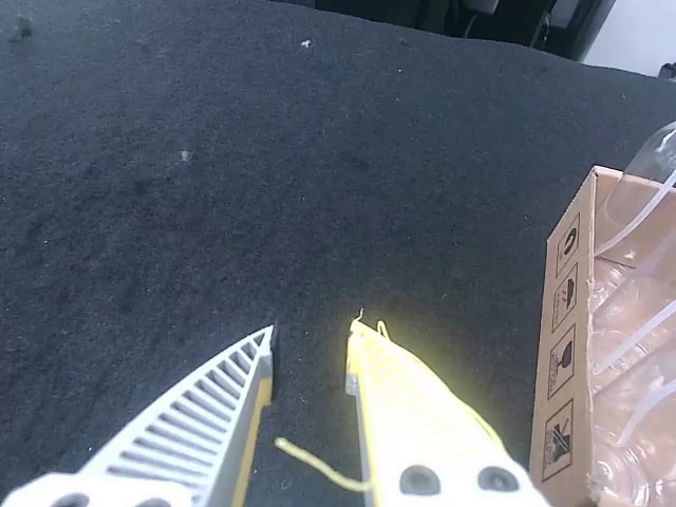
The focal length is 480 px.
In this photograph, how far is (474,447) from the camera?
82 millimetres

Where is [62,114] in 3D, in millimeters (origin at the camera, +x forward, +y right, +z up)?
(291, -159, 80)

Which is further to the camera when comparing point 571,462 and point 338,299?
point 338,299

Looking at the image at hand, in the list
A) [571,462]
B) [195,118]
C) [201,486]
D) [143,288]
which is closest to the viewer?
[201,486]

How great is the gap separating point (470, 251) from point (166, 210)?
6.22 inches

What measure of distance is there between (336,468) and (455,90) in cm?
25.7

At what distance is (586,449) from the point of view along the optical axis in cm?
14.0

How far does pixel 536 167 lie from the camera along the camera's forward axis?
287mm

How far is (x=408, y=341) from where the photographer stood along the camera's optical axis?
8.34 inches

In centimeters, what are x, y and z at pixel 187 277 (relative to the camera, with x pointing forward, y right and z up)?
(22.5, -6.5, -1.4)

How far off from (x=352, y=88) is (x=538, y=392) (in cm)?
22.0

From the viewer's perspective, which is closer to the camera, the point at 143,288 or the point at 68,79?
the point at 143,288

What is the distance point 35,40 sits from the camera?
33.8 cm

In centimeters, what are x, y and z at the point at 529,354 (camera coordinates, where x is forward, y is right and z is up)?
(21.2, 9.0, -4.7)

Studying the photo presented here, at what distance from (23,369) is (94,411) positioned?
3.6 centimetres

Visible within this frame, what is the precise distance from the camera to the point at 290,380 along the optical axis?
0.198m

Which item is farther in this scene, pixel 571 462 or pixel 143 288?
pixel 143 288

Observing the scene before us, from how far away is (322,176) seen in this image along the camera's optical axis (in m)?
0.271

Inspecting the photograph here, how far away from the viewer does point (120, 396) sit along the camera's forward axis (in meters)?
0.189

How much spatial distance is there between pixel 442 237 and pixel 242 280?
10.5 centimetres

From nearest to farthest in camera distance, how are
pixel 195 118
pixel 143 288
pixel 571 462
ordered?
pixel 571 462 → pixel 143 288 → pixel 195 118

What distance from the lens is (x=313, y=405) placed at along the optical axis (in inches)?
7.58

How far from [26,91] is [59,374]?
20.2 cm
